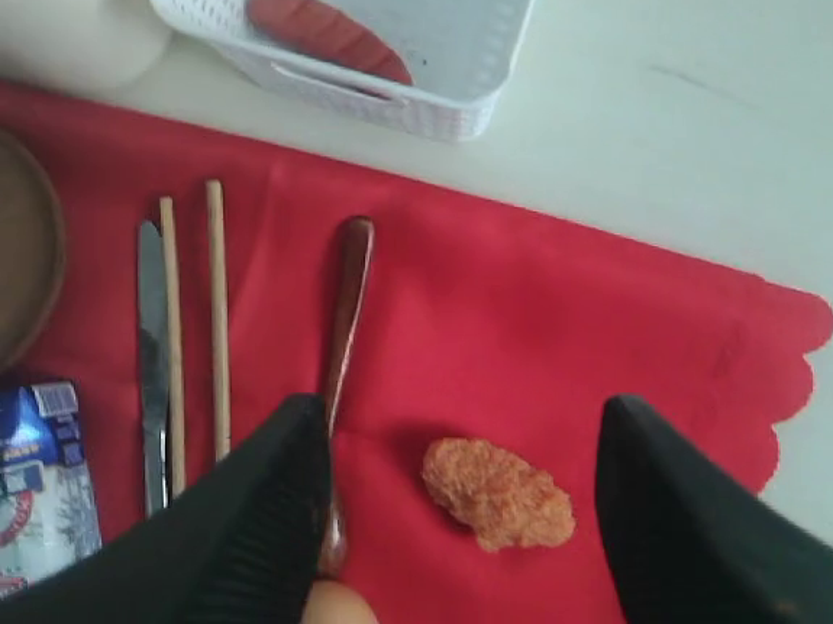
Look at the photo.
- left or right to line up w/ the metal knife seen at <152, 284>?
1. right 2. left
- 2.
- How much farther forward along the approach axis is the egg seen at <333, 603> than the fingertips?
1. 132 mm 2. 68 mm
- 1.
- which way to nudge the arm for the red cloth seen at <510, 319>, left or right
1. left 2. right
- 2.
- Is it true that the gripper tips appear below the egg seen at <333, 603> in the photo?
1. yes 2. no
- 2.
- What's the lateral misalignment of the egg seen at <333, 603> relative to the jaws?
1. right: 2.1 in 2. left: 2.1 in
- 2.
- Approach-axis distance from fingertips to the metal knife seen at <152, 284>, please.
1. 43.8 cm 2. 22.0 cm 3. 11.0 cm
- 2.
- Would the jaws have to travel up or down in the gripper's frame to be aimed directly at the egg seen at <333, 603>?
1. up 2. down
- 2.
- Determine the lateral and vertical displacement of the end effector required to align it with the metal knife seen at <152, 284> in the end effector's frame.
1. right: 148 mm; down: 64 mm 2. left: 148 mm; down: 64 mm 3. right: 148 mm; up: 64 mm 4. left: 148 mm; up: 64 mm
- 2.
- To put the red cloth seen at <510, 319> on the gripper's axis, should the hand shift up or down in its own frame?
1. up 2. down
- 2.
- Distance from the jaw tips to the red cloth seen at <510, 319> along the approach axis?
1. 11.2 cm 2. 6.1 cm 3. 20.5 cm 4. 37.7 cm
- 3.
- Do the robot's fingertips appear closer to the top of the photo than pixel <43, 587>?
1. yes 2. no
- 1.
